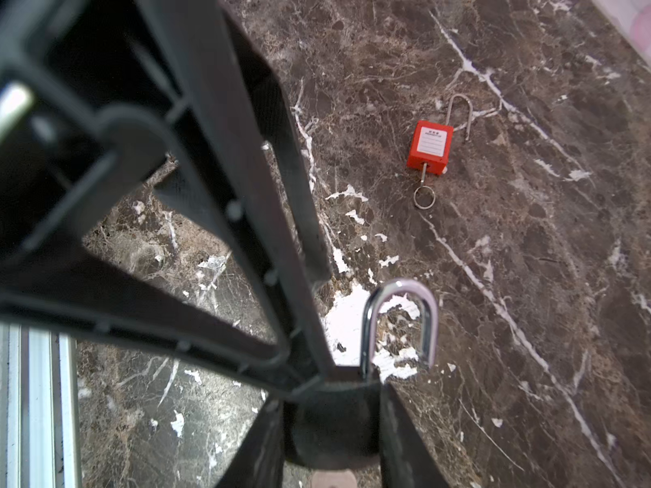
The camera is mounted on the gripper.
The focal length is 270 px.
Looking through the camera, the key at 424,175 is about 30.2 centimetres away.
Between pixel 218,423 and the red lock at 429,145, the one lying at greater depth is the red lock at 429,145.
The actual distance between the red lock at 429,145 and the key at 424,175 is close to 3.0 centimetres.
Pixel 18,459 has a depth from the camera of 24.5 centimetres.
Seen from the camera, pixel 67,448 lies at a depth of 24.5 centimetres.
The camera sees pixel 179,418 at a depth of 24.7 centimetres.
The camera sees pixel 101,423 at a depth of 25.0 centimetres.
